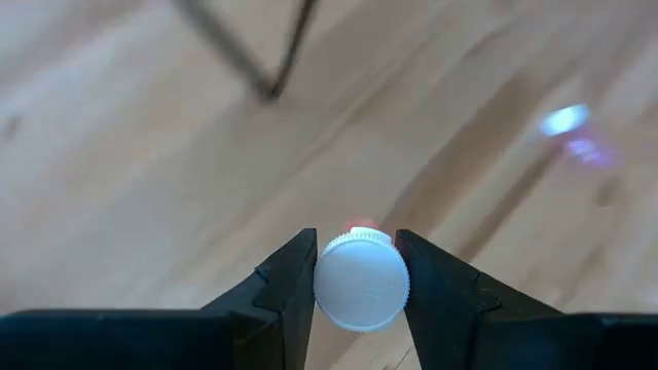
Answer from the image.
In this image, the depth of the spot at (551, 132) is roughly 30.7 centimetres.
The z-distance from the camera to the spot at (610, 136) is 32.5 centimetres.
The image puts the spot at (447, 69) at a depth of 28.4 centimetres.
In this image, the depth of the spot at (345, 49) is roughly 26.2 centimetres.
